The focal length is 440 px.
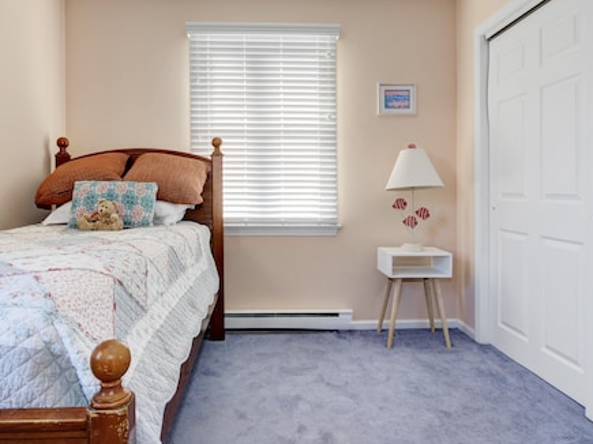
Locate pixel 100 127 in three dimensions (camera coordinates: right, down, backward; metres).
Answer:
(-1.42, -0.68, -3.08)

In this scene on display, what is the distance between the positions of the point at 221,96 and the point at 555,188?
7.02ft

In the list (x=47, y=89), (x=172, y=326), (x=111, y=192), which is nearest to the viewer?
(x=172, y=326)

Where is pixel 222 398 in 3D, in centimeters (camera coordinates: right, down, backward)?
(-36, 84, -214)

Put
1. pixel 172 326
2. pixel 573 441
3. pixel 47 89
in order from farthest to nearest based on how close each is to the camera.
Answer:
pixel 47 89 > pixel 573 441 > pixel 172 326

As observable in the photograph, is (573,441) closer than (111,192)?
Yes

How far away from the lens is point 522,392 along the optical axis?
7.47ft

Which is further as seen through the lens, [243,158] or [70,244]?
[243,158]

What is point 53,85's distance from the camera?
2.90m

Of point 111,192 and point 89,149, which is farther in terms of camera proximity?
point 89,149

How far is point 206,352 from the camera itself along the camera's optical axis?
109 inches

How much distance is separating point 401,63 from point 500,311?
182 centimetres

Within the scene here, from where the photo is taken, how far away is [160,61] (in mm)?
3064

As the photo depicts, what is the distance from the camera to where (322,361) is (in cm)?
263

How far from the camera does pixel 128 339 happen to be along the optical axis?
1.11 meters

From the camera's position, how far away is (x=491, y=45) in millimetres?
2875

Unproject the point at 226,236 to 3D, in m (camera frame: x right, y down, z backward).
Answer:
(-0.50, 0.10, -3.16)

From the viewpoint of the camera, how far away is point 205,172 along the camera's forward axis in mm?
2828

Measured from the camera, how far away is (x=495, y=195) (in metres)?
2.87

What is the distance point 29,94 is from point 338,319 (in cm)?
252

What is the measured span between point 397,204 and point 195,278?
5.25ft

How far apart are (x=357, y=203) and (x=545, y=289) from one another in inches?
50.3

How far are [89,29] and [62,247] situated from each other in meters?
2.22
